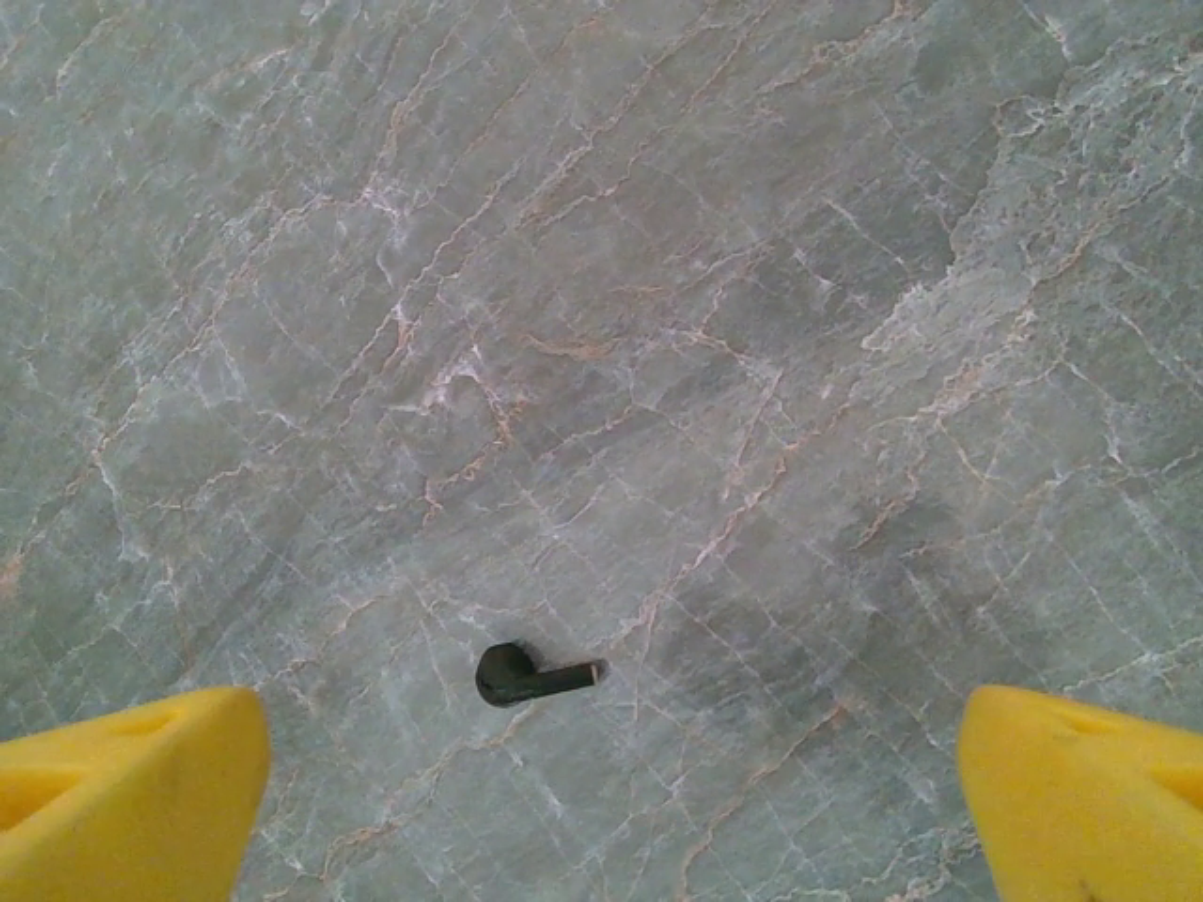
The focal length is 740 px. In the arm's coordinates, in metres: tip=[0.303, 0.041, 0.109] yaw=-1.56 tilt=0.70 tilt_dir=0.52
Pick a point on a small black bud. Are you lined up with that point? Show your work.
Small black bud: at (531, 673)
Spot straight below the gripper: (759, 639)
Error right in the picture ≈ -0.062 m
Error up in the picture ≈ -0.011 m
Picture right, in the arm's axes = (cos(yaw), sin(yaw)) = (cos(-1.56), sin(-1.56)) = (0.011, -1.000)
Picture up, in the arm's axes = (-sin(yaw), cos(yaw)) = (1.000, 0.011)
Move = error right × picture right + error up × picture up = -0.062 × (0.011, -1.000) + (-0.011) × (1.000, 0.011) = (-0.012, 0.062) m
New position = tip + move = (0.303, 0.041) + (-0.012, 0.062) = (0.291, 0.103) m
Distance to move = √((-0.012)² + 0.062²) = 0.063 m
Lined up (within 0.02 m)? 0.063 ≥ 0.02, so no
